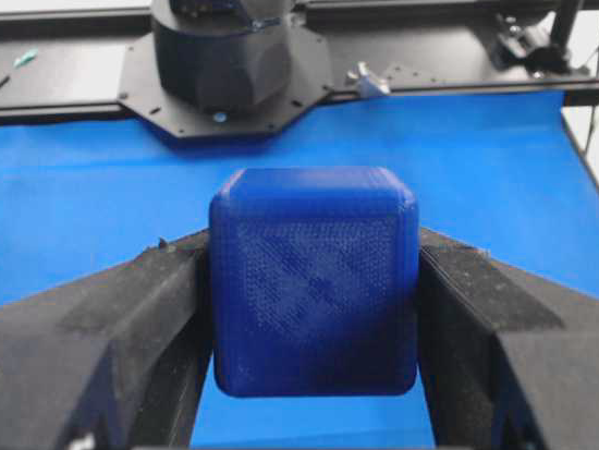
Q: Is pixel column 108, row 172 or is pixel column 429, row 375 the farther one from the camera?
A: pixel column 108, row 172
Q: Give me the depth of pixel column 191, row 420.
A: 13.3 cm
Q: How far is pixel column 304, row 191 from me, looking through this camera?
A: 12.9 cm
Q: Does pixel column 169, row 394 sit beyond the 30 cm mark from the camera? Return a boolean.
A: false
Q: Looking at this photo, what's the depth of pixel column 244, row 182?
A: 13.4 cm
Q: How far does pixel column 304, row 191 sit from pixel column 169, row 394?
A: 4.6 cm
